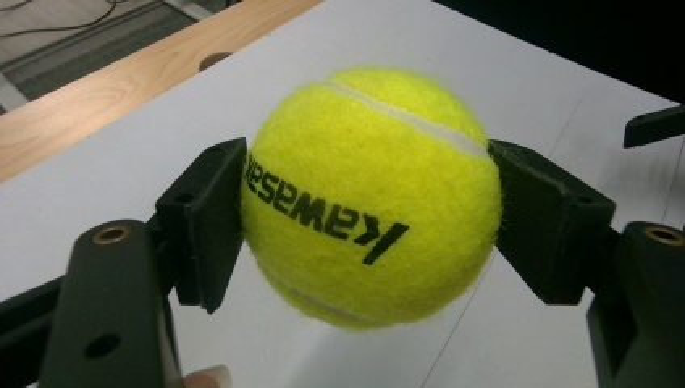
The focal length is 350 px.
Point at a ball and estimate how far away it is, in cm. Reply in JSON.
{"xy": [372, 194], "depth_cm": 7.8}
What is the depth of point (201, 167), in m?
0.091
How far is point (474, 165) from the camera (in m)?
0.086
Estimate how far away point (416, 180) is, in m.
0.079
